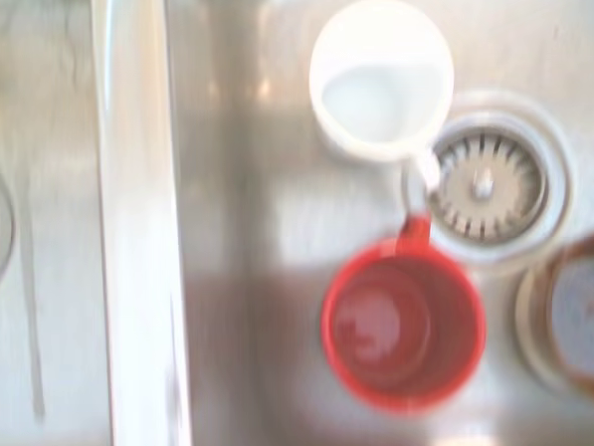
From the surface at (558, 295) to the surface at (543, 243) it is 3.8 centimetres.
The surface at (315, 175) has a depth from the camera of 43.3 centimetres.
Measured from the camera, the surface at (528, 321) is 38.9 centimetres away.
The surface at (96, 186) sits 43.6 centimetres from the camera.
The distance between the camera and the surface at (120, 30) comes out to 23.9 centimetres.
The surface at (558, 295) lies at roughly 42.1 centimetres from the camera.
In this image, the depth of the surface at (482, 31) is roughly 43.8 centimetres.
